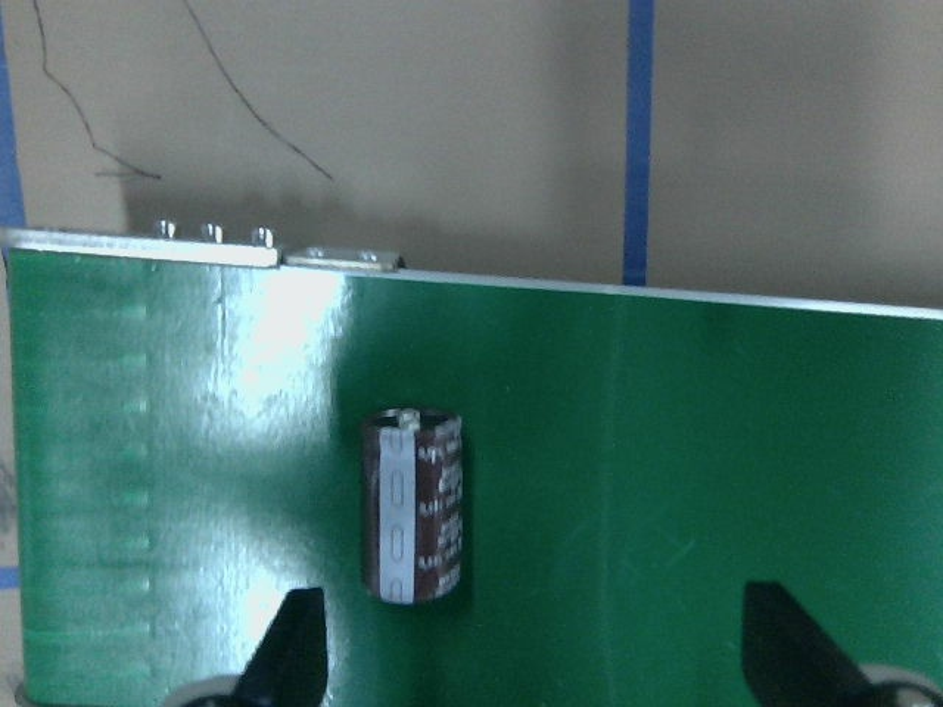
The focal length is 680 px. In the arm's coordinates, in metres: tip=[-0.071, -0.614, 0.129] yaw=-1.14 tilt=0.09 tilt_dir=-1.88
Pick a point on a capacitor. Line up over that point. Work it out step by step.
Capacitor: at (410, 508)
Spot straight below the gripper: (501, 503)
Offset right in the image ≈ -0.028 m
Offset up in the image ≈ 0.005 m
Image right, in the arm's axes = (cos(yaw), sin(yaw)) = (cos(-1.14), sin(-1.14)) = (0.418, -0.909)
Image up, in the arm's axes = (-sin(yaw), cos(yaw)) = (0.909, 0.418)
Move = offset right × image right + offset up × image up = -0.028 × (0.418, -0.909) + 0.005 × (0.909, 0.418) = (-0.007, 0.028) m
Target = tip + move = (-0.071, -0.614) + (-0.007, 0.028) = (-0.078, -0.586) m
Distance to move = √((-0.007)² + 0.028²) = 0.029 m
Lined up before the move (within 0.02 m)? 0.029 ≥ 0.02, so no
